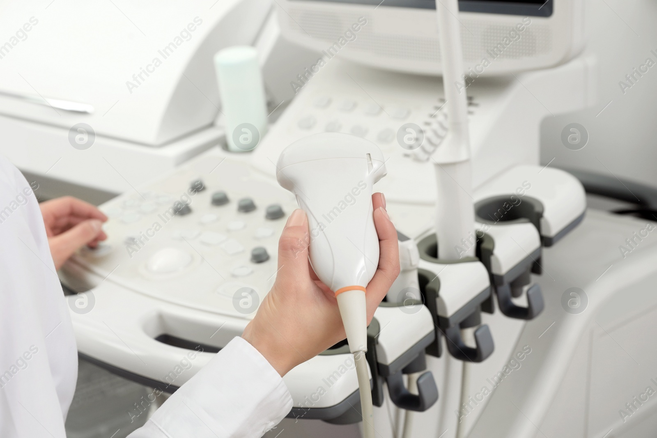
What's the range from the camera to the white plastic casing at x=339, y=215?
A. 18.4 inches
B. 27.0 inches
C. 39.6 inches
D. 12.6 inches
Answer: B.
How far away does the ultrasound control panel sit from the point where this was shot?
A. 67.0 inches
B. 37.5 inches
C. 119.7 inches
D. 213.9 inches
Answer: B.
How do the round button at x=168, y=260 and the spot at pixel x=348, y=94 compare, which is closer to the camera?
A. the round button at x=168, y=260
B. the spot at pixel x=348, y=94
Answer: A.
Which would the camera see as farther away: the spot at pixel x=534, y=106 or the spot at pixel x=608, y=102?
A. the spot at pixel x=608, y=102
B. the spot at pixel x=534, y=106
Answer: A.
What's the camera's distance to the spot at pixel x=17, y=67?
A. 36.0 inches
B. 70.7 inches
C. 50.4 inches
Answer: C.
